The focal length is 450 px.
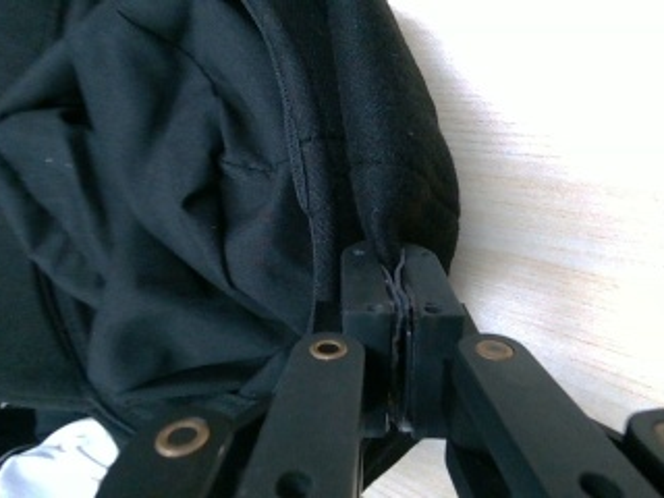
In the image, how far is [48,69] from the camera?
188 millimetres

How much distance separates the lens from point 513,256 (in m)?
0.15

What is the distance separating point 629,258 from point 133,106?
16.9cm

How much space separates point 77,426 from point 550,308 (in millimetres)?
309

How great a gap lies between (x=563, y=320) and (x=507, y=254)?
0.089 feet

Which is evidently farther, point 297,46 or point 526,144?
point 526,144

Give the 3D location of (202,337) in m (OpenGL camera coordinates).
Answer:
(-0.048, -0.033, -0.168)

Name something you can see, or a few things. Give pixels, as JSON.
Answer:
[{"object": "cap", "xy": [364, 156]}]

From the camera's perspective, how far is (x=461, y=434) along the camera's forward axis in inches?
2.87

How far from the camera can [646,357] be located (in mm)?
130

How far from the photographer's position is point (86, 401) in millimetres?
197

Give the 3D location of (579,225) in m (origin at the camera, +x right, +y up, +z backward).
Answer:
(0.076, 0.007, -0.136)

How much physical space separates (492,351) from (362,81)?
0.199 ft

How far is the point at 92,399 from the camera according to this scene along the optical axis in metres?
0.19

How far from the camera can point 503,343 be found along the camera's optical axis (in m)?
0.07

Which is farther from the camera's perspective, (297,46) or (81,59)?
(81,59)

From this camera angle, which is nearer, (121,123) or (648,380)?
(648,380)

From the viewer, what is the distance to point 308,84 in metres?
0.10
